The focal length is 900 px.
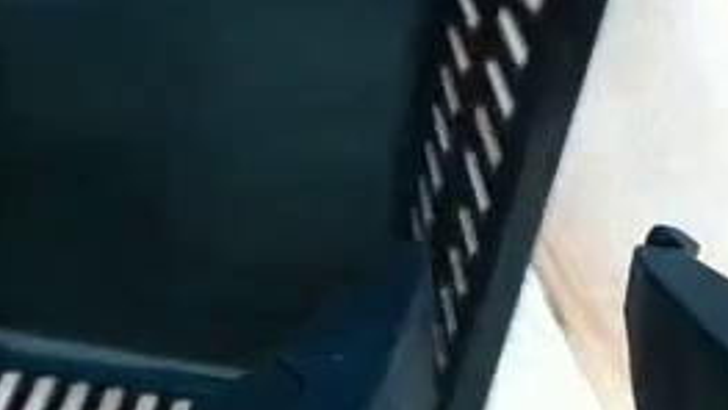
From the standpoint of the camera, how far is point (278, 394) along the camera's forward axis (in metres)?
0.07

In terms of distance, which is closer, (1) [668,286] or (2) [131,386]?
(1) [668,286]

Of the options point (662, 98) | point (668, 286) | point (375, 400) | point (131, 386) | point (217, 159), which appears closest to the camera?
point (375, 400)

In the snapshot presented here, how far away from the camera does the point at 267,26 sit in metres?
0.17

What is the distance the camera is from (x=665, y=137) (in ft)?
0.54

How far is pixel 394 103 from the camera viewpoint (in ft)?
0.56

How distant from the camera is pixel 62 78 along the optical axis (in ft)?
0.58

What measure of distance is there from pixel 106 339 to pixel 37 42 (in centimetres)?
7.2

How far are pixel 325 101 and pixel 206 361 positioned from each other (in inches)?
2.89

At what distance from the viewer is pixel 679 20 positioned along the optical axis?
150 mm

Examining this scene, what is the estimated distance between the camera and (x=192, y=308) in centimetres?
20.3

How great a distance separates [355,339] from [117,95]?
0.374ft

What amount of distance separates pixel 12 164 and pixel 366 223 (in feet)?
0.24

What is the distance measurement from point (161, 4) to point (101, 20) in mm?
12

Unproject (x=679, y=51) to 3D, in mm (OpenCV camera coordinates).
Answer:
(56, -27, 154)

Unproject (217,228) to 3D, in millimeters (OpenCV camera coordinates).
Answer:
(-30, 4, 191)

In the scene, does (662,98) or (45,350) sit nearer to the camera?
(662,98)

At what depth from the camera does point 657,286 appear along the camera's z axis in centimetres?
9.0

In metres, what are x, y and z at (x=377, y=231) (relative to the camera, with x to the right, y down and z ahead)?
(0.003, 0.005, 0.187)

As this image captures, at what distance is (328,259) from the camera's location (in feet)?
0.63

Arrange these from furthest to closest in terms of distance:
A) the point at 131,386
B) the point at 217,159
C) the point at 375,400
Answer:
the point at 131,386 > the point at 217,159 > the point at 375,400

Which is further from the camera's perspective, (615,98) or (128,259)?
(128,259)

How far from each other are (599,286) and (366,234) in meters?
0.05
